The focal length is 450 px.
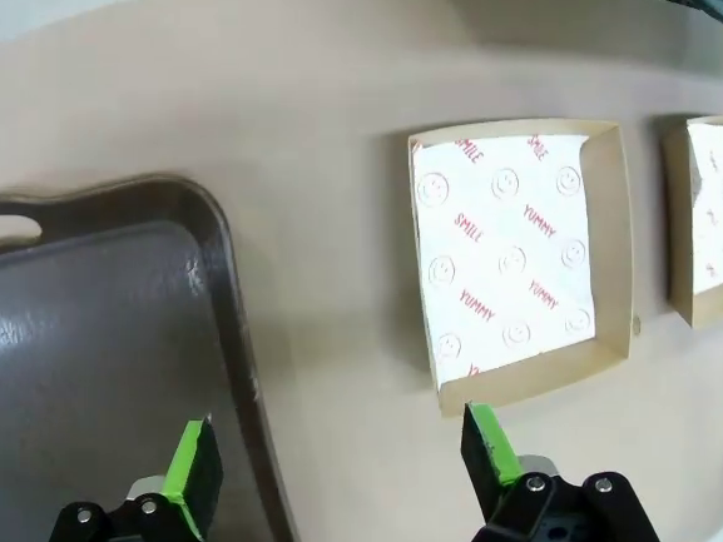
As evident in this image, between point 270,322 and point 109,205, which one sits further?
point 270,322

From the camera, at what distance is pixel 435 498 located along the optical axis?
0.889 ft

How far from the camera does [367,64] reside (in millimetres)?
224

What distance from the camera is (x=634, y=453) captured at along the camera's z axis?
309 mm

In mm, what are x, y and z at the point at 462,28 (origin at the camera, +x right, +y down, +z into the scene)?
(59, -139, 231)

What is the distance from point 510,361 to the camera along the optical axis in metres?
0.258

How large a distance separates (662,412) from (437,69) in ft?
1.050

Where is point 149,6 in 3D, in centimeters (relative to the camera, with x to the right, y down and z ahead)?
(-11.2, -14.2, 19.5)

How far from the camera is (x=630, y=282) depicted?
243 millimetres

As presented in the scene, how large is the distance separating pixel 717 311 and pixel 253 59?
371 mm

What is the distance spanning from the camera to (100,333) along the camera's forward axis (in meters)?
0.211

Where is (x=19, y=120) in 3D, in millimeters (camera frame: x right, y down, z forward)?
(-186, -83, 188)

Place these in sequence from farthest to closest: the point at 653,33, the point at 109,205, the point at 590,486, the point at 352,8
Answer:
1. the point at 653,33
2. the point at 352,8
3. the point at 109,205
4. the point at 590,486

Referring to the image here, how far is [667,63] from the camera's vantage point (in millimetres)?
265

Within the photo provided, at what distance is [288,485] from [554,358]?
0.586ft

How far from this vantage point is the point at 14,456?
0.206 m

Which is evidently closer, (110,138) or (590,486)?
(590,486)

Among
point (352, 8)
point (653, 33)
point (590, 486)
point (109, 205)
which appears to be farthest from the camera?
point (653, 33)

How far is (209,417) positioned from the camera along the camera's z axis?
22.7cm

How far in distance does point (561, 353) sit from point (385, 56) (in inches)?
8.01

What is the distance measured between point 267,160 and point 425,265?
0.320 ft
